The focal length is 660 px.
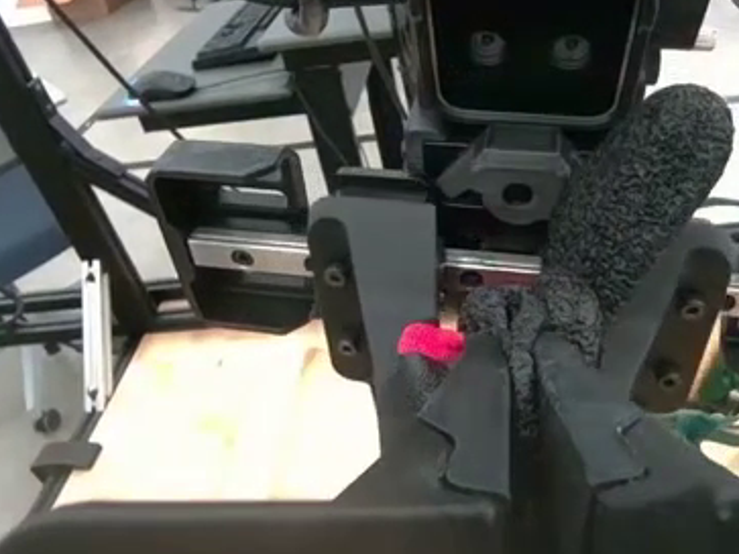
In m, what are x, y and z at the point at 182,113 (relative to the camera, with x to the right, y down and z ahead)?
(-0.315, -0.281, 1.155)

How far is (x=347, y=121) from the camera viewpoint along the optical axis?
3.781ft

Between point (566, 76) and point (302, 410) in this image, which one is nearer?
point (566, 76)

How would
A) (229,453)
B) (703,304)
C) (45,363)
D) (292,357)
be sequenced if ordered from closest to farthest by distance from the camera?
(703,304) < (229,453) < (292,357) < (45,363)

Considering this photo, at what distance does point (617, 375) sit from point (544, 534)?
0.175ft

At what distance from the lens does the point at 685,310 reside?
0.451 feet

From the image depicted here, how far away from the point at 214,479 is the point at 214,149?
1.589 ft

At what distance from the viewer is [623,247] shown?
0.418 ft

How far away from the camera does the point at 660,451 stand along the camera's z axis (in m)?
0.065

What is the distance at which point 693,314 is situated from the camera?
0.137m

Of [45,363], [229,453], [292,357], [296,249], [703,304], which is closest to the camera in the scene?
[703,304]

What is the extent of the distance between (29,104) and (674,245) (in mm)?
617

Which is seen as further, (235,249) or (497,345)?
(235,249)

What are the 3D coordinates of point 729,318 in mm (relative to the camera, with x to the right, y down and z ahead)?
(93, 11, 161)

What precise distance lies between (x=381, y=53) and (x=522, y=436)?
3.304 feet

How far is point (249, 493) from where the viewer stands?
0.577m

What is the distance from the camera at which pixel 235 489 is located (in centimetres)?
58.4

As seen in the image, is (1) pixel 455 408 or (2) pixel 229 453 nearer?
(1) pixel 455 408

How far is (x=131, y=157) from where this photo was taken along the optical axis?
3170mm

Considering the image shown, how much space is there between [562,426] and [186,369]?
0.686m

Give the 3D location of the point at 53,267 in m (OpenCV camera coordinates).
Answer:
(-0.833, -0.027, 1.858)

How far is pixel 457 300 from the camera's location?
0.159 metres

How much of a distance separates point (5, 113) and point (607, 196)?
61.9 centimetres
